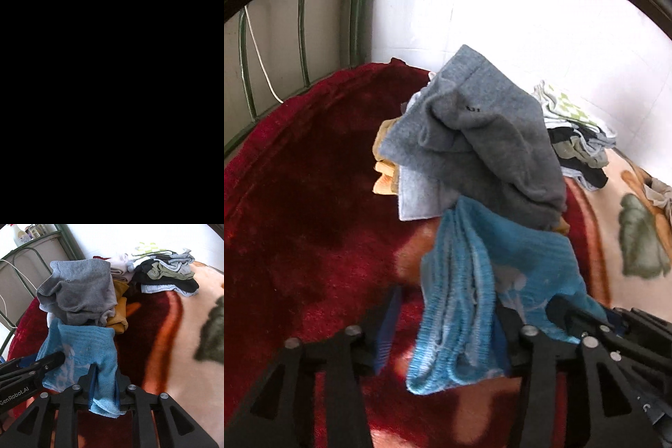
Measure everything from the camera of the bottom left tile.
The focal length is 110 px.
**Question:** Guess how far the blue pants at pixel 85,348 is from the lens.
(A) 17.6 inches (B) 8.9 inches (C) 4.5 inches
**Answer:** C

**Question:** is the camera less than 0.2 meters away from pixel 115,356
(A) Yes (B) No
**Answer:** A

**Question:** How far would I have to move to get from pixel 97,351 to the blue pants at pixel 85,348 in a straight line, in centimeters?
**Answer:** 1.5 centimeters.

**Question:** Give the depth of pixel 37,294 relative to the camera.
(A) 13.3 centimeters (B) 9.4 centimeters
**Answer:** A

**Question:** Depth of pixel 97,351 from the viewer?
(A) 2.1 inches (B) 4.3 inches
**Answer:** B

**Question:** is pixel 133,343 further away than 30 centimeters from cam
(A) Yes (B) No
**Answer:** B

